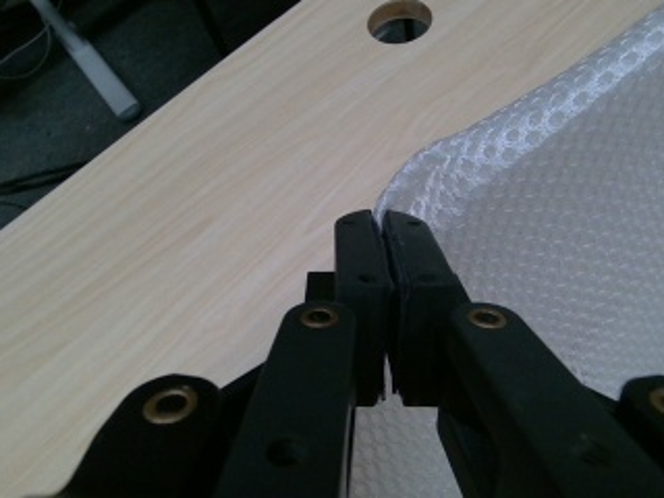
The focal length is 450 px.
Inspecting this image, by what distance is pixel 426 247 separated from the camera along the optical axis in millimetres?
92

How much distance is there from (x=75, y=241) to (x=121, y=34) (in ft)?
4.733

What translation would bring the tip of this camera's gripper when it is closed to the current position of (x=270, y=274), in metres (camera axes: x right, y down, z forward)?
(-0.050, 0.009, 0.158)

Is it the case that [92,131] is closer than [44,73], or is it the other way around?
[92,131]

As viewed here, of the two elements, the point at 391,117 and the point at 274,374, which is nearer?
the point at 274,374

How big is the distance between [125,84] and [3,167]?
0.436m

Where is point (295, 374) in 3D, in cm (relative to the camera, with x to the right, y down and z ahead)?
(-0.5, 1.7, 6.2)

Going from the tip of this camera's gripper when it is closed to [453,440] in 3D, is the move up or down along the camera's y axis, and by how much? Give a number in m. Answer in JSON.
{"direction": "down", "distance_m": 0.026}

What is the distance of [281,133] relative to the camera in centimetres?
31.5

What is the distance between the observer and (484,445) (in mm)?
69

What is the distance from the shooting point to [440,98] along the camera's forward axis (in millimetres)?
303

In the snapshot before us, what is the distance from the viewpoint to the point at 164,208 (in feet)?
1.005

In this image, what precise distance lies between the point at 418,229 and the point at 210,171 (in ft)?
0.788

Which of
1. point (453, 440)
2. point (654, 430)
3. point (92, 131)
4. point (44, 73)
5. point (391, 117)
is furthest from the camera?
point (44, 73)

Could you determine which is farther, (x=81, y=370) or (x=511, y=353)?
(x=81, y=370)

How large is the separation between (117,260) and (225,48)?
828mm

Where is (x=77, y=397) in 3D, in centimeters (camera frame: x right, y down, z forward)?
(-14.5, 8.5, 26.0)

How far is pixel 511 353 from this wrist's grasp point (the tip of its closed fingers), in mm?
50

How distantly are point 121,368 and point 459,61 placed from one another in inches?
11.72

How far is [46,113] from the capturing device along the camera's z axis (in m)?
1.414

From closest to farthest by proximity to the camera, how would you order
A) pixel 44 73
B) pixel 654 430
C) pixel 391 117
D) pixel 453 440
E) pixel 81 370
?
pixel 654 430 → pixel 453 440 → pixel 81 370 → pixel 391 117 → pixel 44 73

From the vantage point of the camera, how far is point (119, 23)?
4.894 feet

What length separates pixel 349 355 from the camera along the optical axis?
65 millimetres

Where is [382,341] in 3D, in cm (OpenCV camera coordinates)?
(1.0, 1.7, 8.3)

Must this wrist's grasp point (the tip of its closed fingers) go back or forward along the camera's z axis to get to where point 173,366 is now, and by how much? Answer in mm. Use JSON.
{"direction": "forward", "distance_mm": 145}

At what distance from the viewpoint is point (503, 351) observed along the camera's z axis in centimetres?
6.4

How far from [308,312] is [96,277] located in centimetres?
26.3
